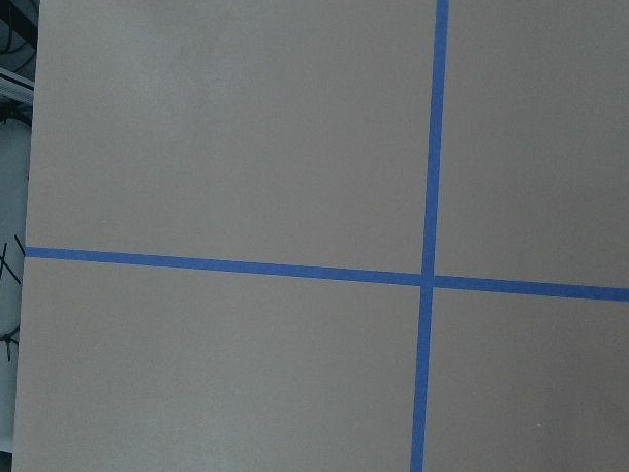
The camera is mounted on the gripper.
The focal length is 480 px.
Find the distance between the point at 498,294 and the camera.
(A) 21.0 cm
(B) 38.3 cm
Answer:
(B) 38.3 cm
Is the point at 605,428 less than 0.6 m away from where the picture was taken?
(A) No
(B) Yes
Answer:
(B) Yes
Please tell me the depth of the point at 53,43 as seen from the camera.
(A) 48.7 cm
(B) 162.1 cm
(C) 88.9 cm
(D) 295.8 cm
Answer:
(A) 48.7 cm
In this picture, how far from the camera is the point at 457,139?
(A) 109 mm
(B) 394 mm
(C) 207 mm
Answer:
(B) 394 mm
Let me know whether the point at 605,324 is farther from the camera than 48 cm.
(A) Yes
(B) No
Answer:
(B) No
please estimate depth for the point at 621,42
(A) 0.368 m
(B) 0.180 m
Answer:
(A) 0.368 m
